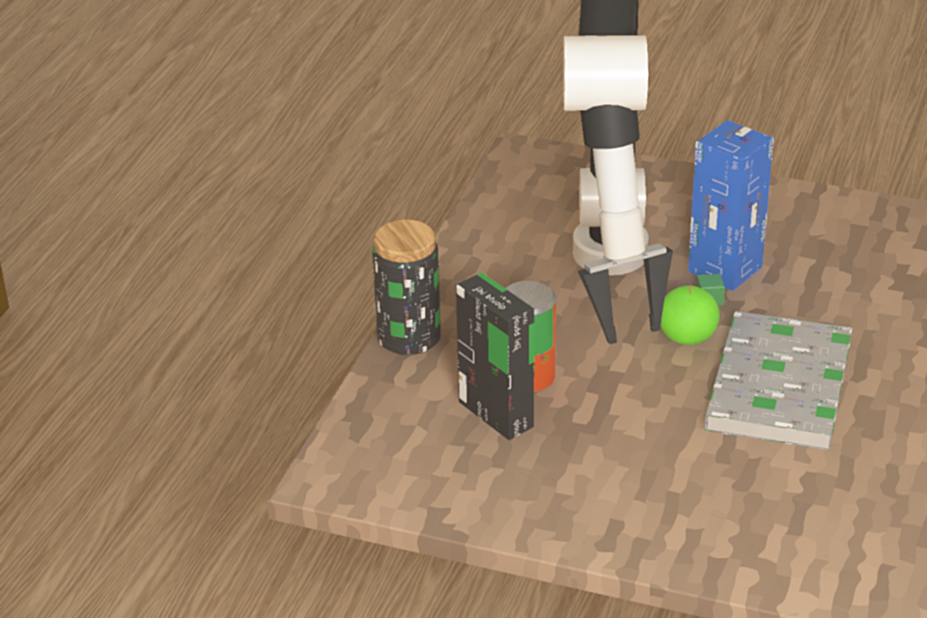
Along the camera's viewing axis, the box at (495, 355) is 216 centimetres out.
The surface at (123, 519) is at a depth of 331 centimetres.
From where the picture was taken, the jar at (407, 287) is about 228 centimetres away.
Looking at the surface at (292, 359) and the surface at (834, 361), what sits nearer the lens is the surface at (834, 361).
The Euclidean distance from the box at (495, 355) to the surface at (123, 519) measures 134 centimetres.
The direct distance between the jar at (407, 287) and the surface at (834, 361) works out to 51 centimetres.
The distance between the camera and the surface at (513, 285) comes out to 225 centimetres.
The cube at (713, 286) sits 240 centimetres from the camera.
